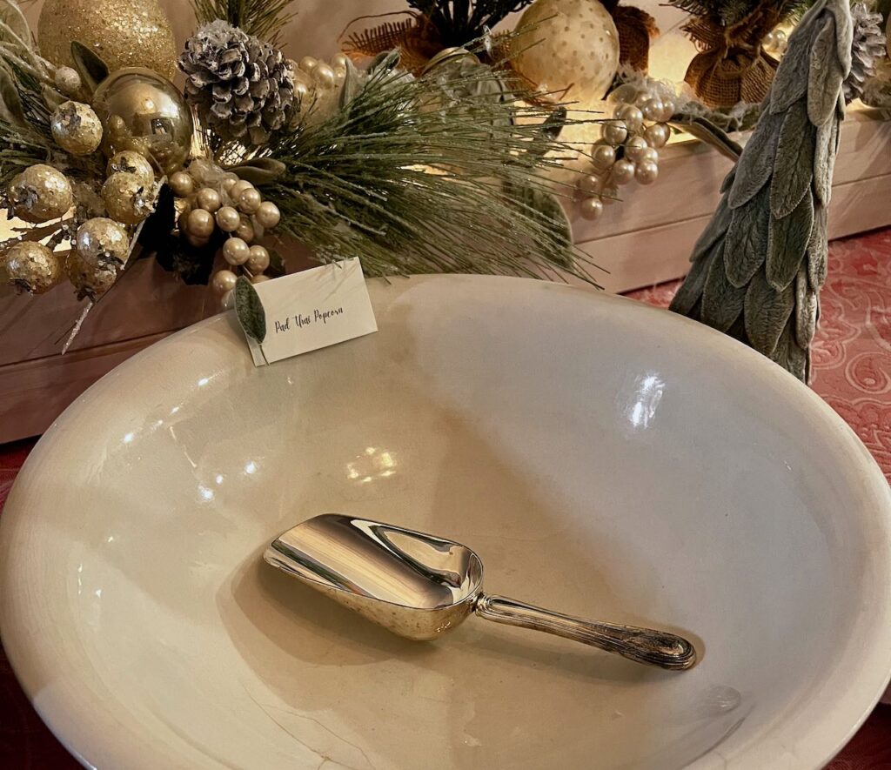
1. Could you tell me the width of the shiny gold ball ornament at column 144, row 117?
approximately 7.1 cm
2. Please work out how wide the silver scoop is.
approximately 5.7 cm
3. how long the silver scoop is?
approximately 24.8 cm
4. Is the pine cone at column 237, row 83's width under 6 cm?
no
5. Please estimate the real-world length of the place card at column 305, row 311, taking its longest visible dimension.
approximately 7.8 cm
